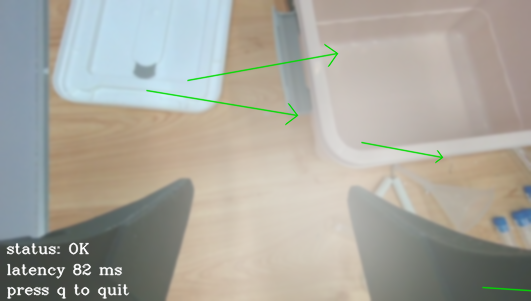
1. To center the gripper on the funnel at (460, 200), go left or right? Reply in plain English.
Right, no doubt.
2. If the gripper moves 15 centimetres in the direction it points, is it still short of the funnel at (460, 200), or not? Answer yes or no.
no
